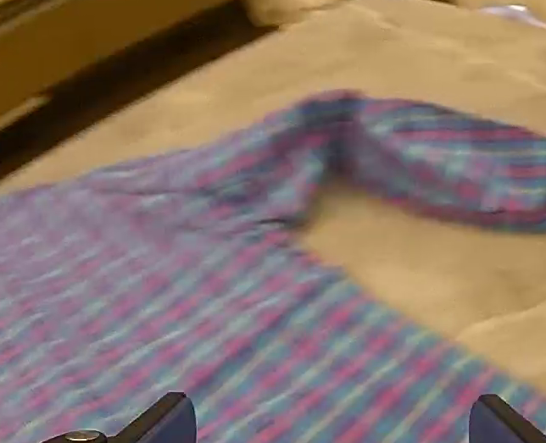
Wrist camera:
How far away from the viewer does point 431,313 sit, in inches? Approx. 16.2 in
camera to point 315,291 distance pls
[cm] Approx. 43.4 cm
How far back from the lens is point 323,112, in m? Approx. 0.507 m
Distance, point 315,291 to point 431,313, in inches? Approx. 3.1 in
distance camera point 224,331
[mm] Approx. 415 mm
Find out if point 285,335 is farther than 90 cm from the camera Nope
